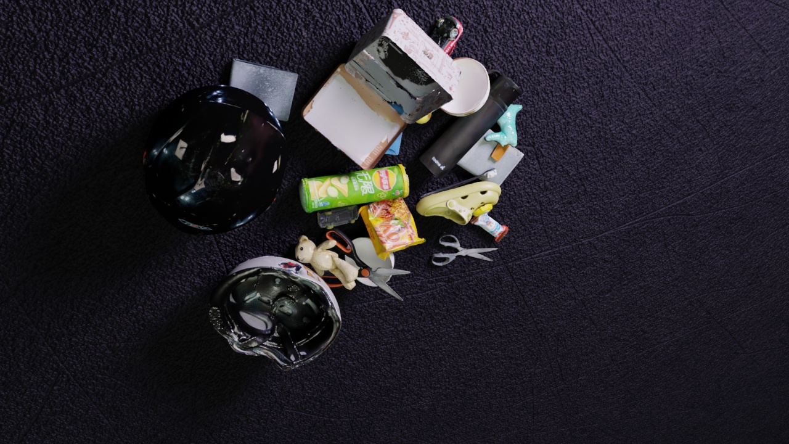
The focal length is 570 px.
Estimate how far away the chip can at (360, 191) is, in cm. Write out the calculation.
Edge pixels: (299, 196), (408, 180)
Real span across the view ≈ 22.6 cm
Apparent span = √((408 - 299)² + (196 - 180)²) = 110 px
Depth = focal length · real span / apparent span = 570 · 22.6 / 110 = 117.1 cm
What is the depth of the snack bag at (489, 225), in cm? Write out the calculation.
Edge pixels: (474, 217), (502, 237)
Real span across the view ≈ 8.2 cm
Apparent span = √((502 - 474)² + (237 - 217)²) = 34 px
Depth = focal length · real span / apparent span = 570 · 8.2 / 34 = 137.5 cm
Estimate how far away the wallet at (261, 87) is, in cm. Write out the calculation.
Edge pixels: (229, 83), (293, 98)
Real span across the view ≈ 12.1 cm
Apparent span = √((293 - 229)² + (98 - 83)²) = 66 px
Depth = focal length · real span / apparent span = 570 · 12.1 / 66 = 104.5 cm
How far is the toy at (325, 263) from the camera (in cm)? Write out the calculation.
Edge pixels: (297, 244), (358, 274)
Real span across the view ≈ 14.4 cm
Apparent span = √((358 - 297)² + (274 - 244)²) = 68 px
Depth = focal length · real span / apparent span = 570 · 14.4 / 68 = 120.7 cm
